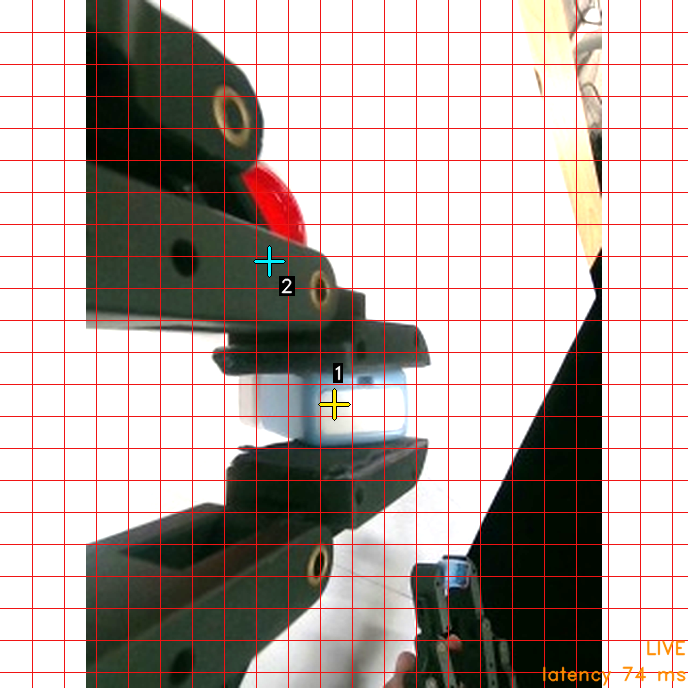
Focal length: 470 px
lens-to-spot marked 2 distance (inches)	2.7
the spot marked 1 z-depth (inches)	3.9
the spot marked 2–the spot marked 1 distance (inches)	1.6
